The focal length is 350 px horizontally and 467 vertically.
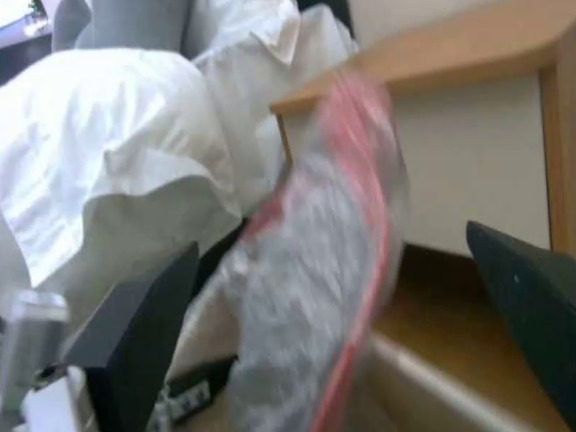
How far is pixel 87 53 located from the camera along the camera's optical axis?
0.466 m

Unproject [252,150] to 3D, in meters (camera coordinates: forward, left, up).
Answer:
(0.622, 0.063, 0.087)

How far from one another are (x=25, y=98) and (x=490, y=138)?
0.499m

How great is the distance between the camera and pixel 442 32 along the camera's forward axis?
477 millimetres

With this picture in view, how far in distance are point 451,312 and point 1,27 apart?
128.83 inches

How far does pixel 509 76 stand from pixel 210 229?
16.06 inches

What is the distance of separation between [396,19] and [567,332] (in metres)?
0.709

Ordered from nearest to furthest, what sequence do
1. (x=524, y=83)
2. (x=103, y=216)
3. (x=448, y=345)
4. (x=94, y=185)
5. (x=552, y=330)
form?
(x=552, y=330), (x=524, y=83), (x=94, y=185), (x=103, y=216), (x=448, y=345)

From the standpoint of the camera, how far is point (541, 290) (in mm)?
86

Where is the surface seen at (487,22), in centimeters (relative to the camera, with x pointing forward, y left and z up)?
(41.2, -24.7, 18.0)

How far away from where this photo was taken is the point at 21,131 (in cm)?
38.9

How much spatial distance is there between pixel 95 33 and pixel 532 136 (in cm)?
72.7

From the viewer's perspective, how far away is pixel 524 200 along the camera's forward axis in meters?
0.305

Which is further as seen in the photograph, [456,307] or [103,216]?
[456,307]

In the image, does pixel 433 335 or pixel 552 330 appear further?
pixel 433 335

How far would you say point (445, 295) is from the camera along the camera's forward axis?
0.646 m

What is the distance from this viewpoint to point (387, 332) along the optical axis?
63.9 cm

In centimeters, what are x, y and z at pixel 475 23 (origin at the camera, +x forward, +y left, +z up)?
(43.7, -24.6, 18.9)

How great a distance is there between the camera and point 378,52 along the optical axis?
57.6cm

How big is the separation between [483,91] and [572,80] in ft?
0.216

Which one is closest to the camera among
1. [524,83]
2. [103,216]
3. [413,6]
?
[524,83]

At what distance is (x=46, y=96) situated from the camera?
40.7 centimetres
